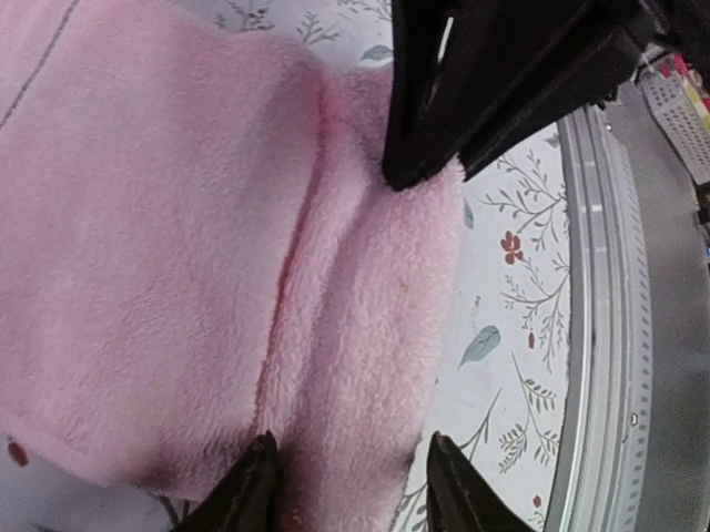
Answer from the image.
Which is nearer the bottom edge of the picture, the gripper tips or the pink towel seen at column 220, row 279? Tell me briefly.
The gripper tips are closer to the bottom edge than the pink towel seen at column 220, row 279.

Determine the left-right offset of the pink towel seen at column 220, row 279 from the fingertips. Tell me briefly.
Should be 4.1 centimeters to the left.

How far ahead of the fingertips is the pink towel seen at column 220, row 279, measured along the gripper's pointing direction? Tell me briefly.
Still 3.7 centimeters.

